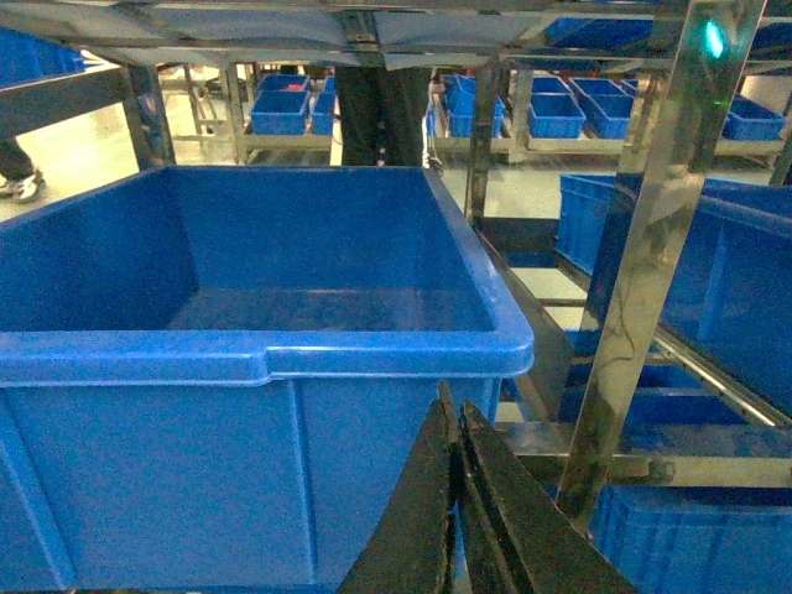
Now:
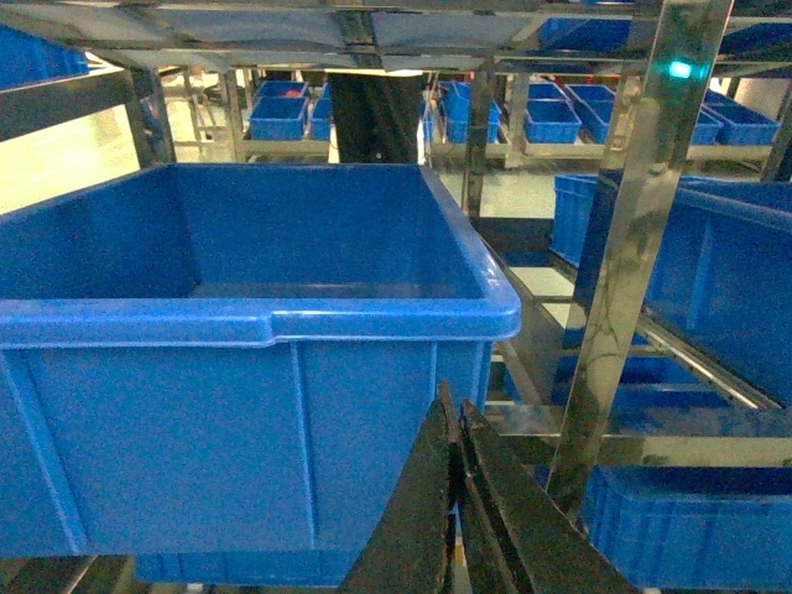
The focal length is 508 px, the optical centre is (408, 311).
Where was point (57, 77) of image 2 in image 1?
[52, 75]
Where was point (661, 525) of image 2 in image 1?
[667, 535]
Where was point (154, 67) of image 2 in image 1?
[151, 64]
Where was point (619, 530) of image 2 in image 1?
[625, 541]
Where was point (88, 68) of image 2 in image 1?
[84, 65]
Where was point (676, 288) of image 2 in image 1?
[687, 296]
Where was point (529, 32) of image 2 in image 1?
[536, 31]
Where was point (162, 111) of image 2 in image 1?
[160, 108]
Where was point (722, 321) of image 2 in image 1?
[734, 332]
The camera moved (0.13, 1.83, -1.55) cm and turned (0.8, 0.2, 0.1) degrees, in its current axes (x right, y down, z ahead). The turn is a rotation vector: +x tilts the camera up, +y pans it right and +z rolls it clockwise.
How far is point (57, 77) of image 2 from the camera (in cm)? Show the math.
In image 1: (52, 75)
Lens distortion: small
With the camera's turn undone = (52, 75) rotated by (-0.8, -0.2, -0.1) degrees = (51, 84)
Disparity in y = 84 - 77 = 7 px, too small to triangulate
Depth ≈ 78.8 cm
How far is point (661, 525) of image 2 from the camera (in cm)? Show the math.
In image 1: (667, 535)
Lens distortion: small
With the camera's turn undone = (667, 535) rotated by (-0.8, -0.2, -0.1) degrees = (667, 543)
Disparity in y = 543 - 525 = 18 px
Pixels from centre = 543 - 311 = 232 px
Depth = (focal length * move down - pixels from centre * move ahead) / disparity = (508 * 1.83 - 232 * (-1.55)) / 18 = (929.64 - (-359.6)) / 18 = 1289.24 / 18 = 71.6 cm
